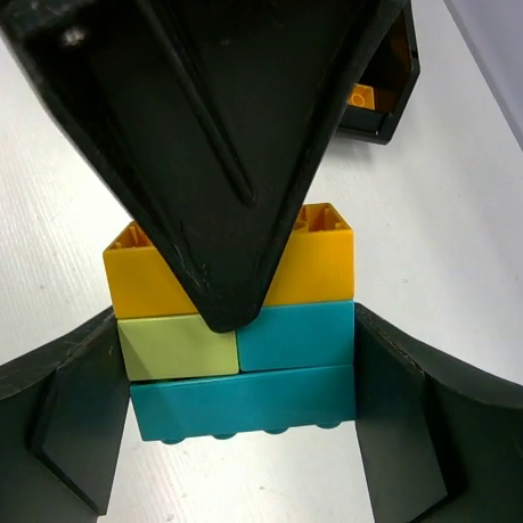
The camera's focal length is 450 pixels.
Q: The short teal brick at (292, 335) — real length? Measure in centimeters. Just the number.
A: 3.1
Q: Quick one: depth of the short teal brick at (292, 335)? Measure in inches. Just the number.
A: 4.8
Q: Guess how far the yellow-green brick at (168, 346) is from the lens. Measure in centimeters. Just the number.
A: 12.3
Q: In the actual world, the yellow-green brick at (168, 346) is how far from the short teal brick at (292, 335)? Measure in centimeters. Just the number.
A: 3.4
